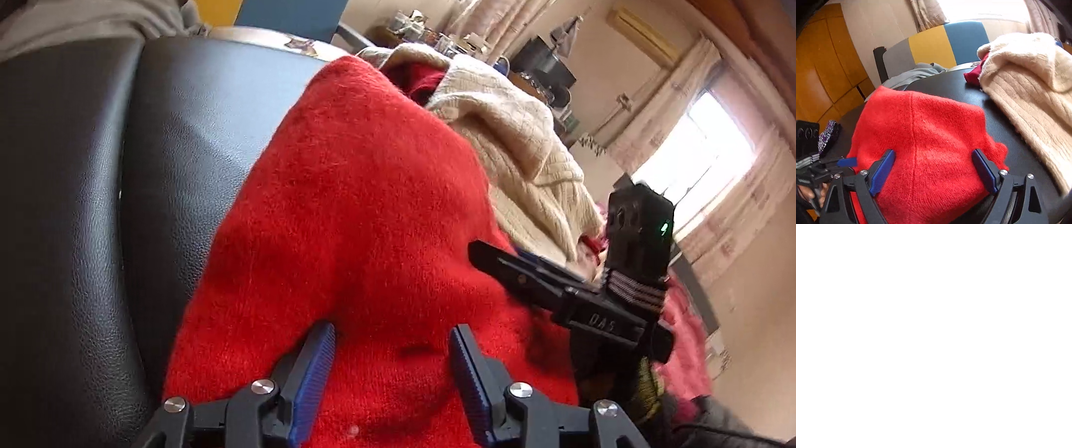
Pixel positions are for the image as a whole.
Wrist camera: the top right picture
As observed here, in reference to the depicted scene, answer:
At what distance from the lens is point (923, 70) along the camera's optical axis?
0.778 m

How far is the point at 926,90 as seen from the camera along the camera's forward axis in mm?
375

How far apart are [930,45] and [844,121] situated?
92.1 cm

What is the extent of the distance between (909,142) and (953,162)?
0.166 feet

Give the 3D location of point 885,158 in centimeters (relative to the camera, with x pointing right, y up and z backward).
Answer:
(-4.8, -3.8, -9.3)

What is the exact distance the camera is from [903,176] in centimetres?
8.6

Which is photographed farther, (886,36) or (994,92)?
(886,36)

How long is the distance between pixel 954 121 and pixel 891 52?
3.672 ft

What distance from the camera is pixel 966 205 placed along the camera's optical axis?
0.236 feet

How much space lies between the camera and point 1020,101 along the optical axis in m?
0.120

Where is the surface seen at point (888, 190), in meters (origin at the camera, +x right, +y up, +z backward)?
(-0.041, -0.063, -0.074)

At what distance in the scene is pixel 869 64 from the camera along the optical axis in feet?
3.767

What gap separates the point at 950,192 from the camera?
0.076 m

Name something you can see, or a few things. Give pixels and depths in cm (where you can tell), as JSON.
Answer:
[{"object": "dark red garment", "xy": [973, 76]}, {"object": "red sweater", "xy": [926, 137], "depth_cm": 11.0}, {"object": "grey garment", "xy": [913, 74], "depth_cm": 78.1}, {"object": "cream knit sweater", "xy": [1029, 86]}]

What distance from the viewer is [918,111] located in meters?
0.119

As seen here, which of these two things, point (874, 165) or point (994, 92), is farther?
point (994, 92)

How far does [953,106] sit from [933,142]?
0.160ft

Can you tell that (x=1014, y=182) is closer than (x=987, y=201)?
Yes
